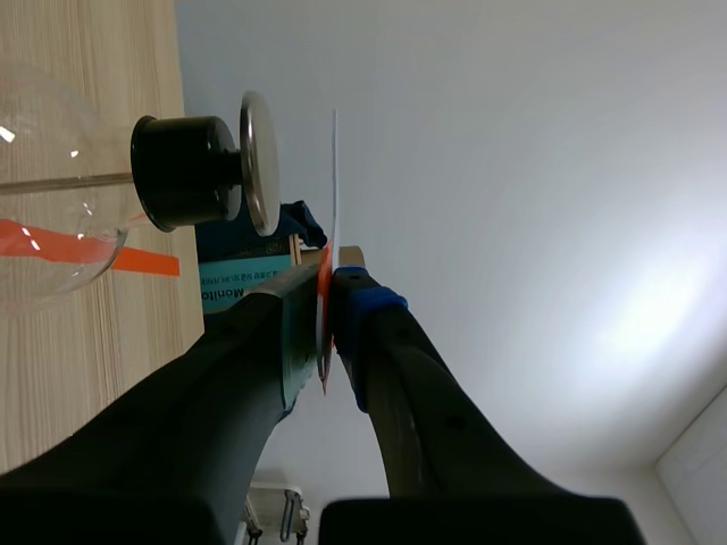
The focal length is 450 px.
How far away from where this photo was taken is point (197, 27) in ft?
2.708

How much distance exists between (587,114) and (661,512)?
208.7 centimetres

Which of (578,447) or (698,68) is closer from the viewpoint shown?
(698,68)

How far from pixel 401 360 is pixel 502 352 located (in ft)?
5.111

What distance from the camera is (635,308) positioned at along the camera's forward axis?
4.687ft

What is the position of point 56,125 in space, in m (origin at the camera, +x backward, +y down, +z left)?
(-0.141, -0.047, 0.101)

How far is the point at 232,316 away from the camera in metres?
0.093

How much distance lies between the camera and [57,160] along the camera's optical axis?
0.136m

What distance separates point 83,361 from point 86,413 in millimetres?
34

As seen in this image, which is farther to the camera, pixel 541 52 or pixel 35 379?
pixel 541 52

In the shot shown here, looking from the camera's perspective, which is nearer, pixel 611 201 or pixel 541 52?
pixel 541 52

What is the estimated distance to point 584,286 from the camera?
1.353 metres

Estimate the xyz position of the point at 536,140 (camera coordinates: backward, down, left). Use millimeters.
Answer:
(-1039, -306, -391)

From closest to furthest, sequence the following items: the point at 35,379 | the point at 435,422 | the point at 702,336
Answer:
the point at 435,422 → the point at 35,379 → the point at 702,336

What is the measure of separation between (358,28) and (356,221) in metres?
0.446

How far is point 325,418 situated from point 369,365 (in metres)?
1.751

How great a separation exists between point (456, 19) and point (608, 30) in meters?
0.325

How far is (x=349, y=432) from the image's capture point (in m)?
1.820

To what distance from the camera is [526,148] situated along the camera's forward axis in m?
1.049

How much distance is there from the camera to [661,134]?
1.049 metres

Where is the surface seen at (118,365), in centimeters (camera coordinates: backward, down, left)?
(-32.9, 7.1, 18.9)

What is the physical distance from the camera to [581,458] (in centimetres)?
214.5

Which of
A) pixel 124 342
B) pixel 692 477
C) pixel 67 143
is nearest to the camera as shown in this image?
pixel 67 143
